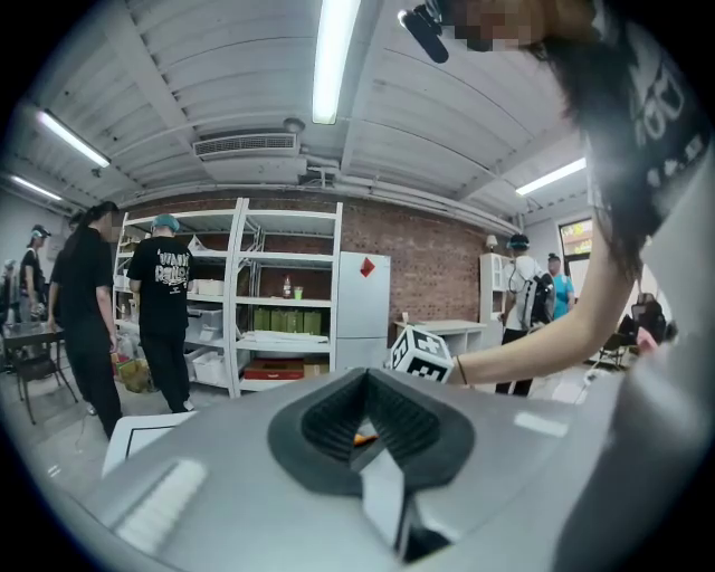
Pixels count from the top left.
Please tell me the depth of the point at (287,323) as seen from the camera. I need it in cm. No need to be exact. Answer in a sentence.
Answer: From the viewpoint of this photo, the point at (287,323) is 169 centimetres away.
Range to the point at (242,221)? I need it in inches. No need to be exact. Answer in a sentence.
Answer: The estimated depth of the point at (242,221) from the camera is 55 inches.
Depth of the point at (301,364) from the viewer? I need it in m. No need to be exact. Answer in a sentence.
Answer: The estimated depth of the point at (301,364) from the camera is 1.79 metres.
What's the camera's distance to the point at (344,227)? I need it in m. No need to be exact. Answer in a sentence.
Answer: The z-distance from the camera to the point at (344,227) is 2.29 metres.
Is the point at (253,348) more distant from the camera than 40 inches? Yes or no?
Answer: Yes
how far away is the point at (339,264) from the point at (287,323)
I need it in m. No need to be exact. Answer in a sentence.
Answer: The point at (339,264) lies at a distance from the point at (287,323) of about 0.84 metres.
